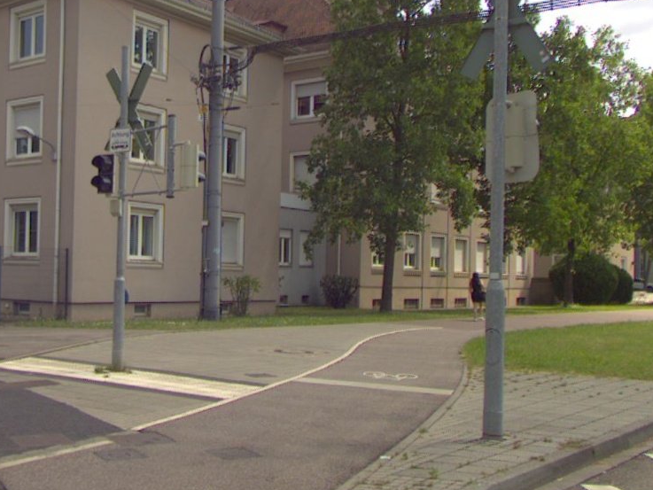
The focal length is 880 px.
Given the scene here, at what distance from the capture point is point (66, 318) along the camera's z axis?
23.5 metres

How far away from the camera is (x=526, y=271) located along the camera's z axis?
206 ft

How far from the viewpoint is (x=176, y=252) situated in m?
29.0

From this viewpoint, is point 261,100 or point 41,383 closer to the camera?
point 41,383

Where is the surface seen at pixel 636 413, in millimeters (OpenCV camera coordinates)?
(3074, 1673, 10096)

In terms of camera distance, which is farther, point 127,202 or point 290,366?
point 127,202

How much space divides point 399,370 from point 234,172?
19644 millimetres

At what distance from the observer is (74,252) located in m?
24.8

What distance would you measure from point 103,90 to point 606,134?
3129 centimetres

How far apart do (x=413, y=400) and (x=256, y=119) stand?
2353 cm

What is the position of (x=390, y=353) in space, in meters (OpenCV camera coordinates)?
(1.08, 1.87, 16.58)

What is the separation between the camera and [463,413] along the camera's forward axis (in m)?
9.73

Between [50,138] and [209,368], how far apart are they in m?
15.2

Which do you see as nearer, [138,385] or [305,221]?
[138,385]

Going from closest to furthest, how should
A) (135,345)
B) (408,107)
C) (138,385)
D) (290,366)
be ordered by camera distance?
(138,385)
(290,366)
(135,345)
(408,107)

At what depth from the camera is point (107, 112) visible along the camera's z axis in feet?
85.6

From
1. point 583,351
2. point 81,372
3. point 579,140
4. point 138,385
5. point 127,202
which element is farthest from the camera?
point 579,140

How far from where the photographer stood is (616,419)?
9.56 m

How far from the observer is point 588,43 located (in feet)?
141

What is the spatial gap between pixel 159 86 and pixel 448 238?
27181 millimetres

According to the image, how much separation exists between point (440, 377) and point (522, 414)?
3.36 metres

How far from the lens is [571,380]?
42.9ft

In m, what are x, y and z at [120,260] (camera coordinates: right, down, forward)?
(-6.25, 0.45, 26.58)
